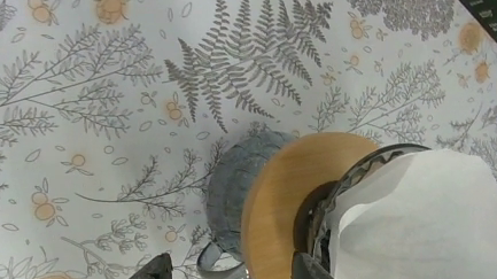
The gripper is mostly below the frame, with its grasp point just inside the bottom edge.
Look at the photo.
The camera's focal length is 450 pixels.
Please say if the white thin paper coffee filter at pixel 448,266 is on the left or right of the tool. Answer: Right
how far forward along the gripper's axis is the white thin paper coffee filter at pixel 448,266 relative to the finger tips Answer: 49mm
